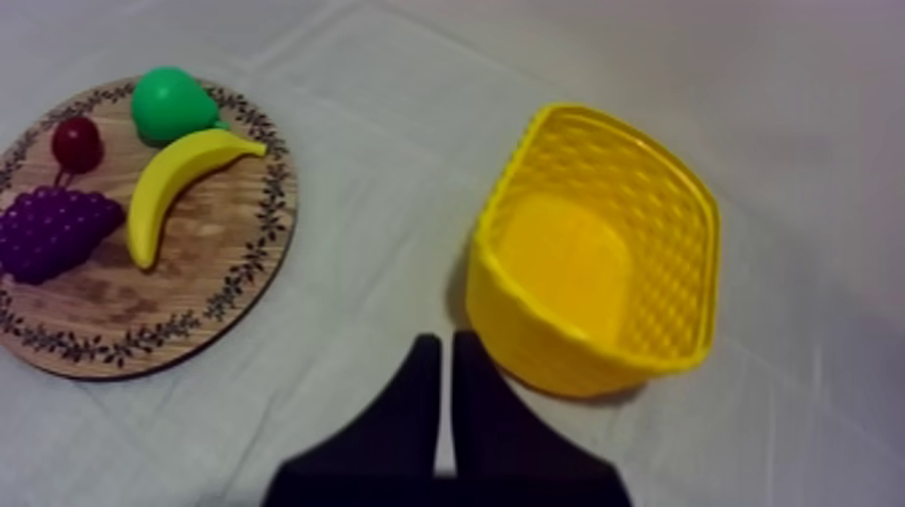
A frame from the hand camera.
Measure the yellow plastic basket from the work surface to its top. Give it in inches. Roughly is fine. Its top is 4in up.
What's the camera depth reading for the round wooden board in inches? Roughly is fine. The round wooden board sits about 15in away.
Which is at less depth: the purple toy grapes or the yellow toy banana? The purple toy grapes sit closer.
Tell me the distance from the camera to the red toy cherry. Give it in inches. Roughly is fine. The camera is 14in from the red toy cherry.
